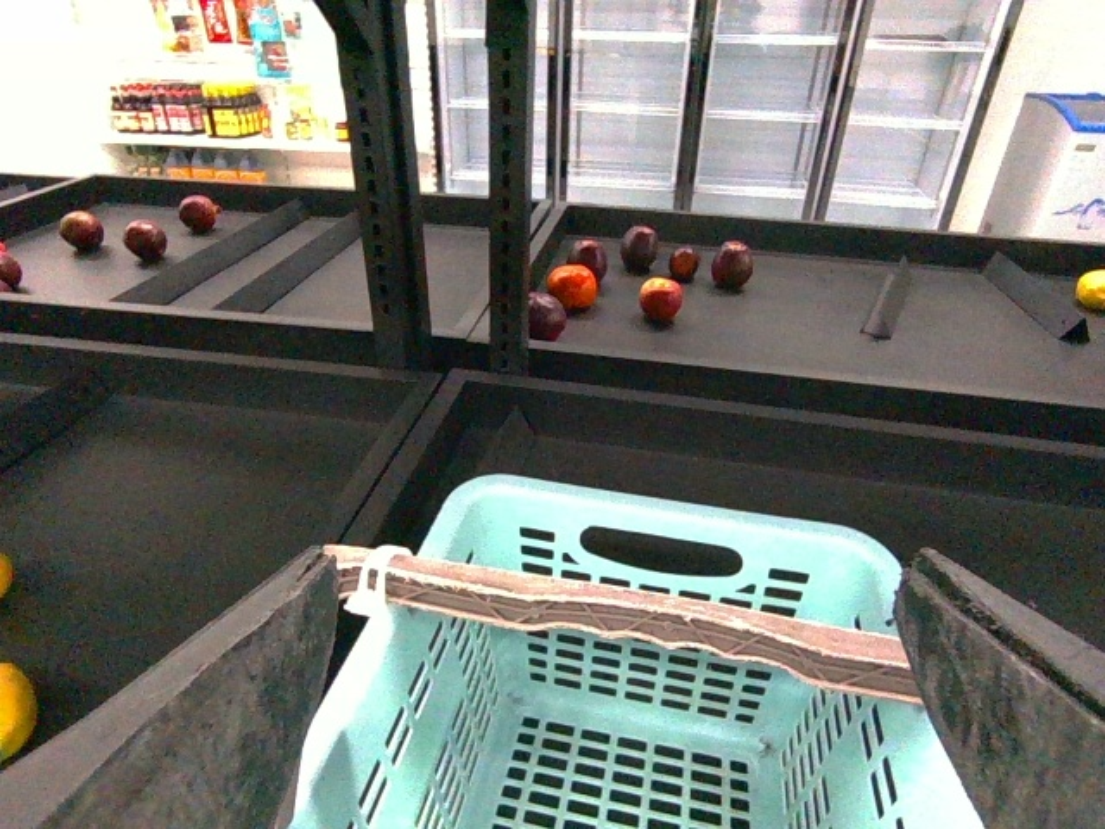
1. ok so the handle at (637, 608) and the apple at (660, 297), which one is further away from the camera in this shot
The apple.
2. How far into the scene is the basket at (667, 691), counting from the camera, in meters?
0.518 meters.
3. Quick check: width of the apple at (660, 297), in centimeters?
7.3 centimeters.
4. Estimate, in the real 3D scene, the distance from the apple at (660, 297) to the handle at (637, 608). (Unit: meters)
0.986 meters.
